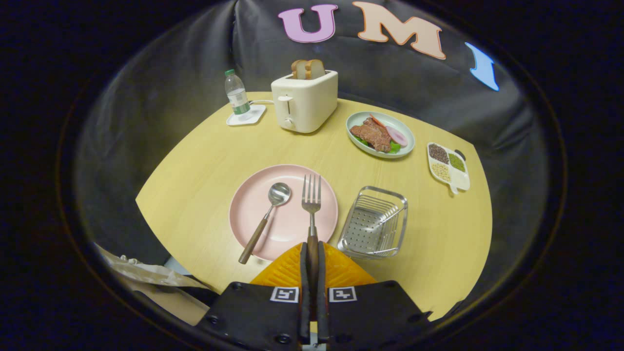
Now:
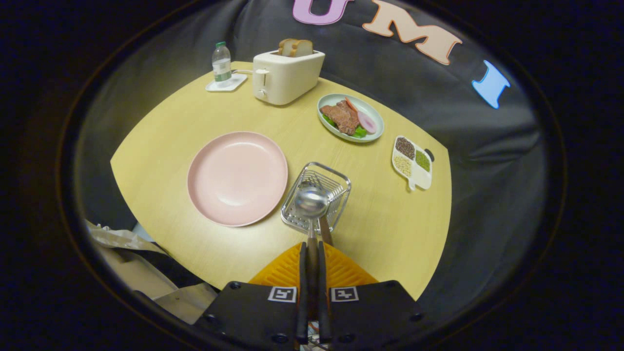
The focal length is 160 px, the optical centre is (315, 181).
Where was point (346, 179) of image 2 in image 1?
[401, 198]
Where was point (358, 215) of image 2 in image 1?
[411, 232]
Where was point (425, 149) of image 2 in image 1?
[455, 150]
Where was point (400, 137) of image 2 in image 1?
[431, 144]
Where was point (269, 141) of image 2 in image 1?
[309, 170]
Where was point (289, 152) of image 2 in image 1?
[331, 179]
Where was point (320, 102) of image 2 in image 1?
[347, 123]
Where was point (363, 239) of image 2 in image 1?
[419, 254]
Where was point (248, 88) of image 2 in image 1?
[272, 119]
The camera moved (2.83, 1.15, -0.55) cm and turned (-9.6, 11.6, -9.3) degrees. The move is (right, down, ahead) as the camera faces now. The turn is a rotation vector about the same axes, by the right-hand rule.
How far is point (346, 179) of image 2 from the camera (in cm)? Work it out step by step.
Same point in image 1: (401, 198)
Lens distortion: too large to triangulate
Estimated depth ≈ 22.7 cm
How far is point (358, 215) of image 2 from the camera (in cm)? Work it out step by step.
Same point in image 1: (411, 232)
Lens distortion: too large to triangulate
Estimated depth ≈ 32.1 cm
